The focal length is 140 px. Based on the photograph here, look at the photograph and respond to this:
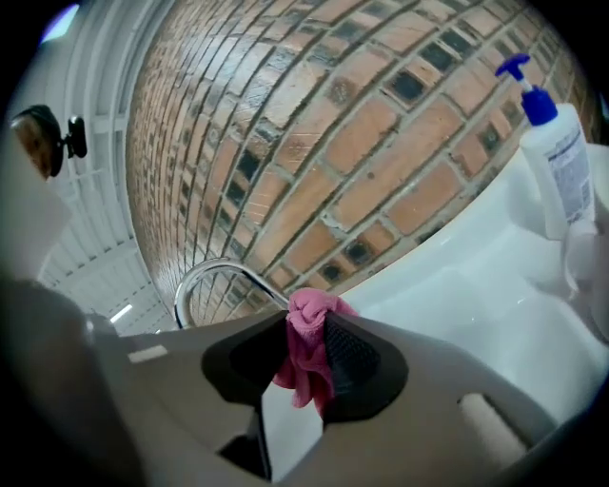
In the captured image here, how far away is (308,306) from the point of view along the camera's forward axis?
0.349 feet

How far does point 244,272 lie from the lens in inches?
8.75

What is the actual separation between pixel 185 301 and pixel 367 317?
27.2 centimetres

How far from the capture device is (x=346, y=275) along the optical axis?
9.80 inches

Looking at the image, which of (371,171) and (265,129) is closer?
(371,171)

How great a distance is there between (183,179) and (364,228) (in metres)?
0.479

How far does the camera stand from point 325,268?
0.853ft

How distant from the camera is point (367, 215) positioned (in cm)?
19.5

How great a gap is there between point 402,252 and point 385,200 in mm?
85

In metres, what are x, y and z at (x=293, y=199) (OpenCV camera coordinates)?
(-0.021, -0.068, 0.228)

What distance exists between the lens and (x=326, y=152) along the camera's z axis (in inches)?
7.08

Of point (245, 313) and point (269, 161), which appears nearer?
point (269, 161)

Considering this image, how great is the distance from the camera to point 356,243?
0.718 ft

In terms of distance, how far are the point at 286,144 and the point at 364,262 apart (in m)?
0.223

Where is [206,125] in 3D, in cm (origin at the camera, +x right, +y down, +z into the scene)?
(-21.6, -25.3, 22.4)

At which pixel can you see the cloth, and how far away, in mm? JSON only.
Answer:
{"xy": [306, 354], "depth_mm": 98}

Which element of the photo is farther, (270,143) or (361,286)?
(361,286)

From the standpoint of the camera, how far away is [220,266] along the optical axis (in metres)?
0.203

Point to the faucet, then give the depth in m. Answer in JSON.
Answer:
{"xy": [221, 262], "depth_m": 0.205}
